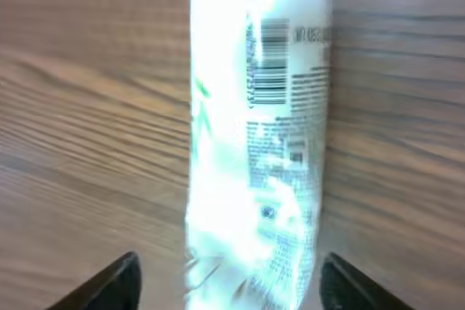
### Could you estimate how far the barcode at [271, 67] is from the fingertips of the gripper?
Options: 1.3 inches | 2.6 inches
2.6 inches

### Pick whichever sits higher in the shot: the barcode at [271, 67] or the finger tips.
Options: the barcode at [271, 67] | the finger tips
the barcode at [271, 67]

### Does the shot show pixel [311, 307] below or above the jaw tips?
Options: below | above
below

